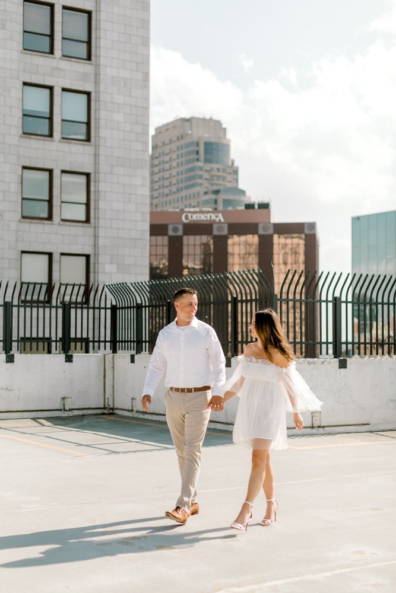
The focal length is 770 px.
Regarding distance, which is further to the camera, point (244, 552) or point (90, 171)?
point (90, 171)

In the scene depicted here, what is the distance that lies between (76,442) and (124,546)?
707 centimetres

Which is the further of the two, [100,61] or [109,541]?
[100,61]

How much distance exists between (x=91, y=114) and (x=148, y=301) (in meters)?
15.9

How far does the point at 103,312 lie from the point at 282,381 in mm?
24737

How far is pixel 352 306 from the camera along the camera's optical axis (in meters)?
14.2

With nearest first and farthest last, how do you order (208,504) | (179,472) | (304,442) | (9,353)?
(208,504) < (179,472) < (304,442) < (9,353)

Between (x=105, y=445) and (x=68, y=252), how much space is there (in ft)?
63.3

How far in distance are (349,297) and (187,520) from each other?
8.33 meters

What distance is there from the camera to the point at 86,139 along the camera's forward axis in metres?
31.1

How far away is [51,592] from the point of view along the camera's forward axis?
4.73 metres

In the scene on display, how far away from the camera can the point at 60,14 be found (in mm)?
30172

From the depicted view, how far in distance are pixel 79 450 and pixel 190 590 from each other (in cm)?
713

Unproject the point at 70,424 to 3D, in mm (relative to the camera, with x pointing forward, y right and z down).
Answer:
(15922, -2617, 2635)

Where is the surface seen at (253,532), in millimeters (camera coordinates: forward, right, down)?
(6281, 449, 1922)

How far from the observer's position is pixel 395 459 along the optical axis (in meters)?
10.5

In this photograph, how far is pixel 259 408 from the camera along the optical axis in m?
6.58

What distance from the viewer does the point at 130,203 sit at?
3169 cm

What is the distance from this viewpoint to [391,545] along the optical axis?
581cm

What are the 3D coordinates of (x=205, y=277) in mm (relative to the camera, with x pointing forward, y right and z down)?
(14805, 136, -358)

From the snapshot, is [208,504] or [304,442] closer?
[208,504]

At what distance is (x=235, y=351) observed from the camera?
1409 cm

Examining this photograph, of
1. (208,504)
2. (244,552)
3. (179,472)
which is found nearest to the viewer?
(244,552)
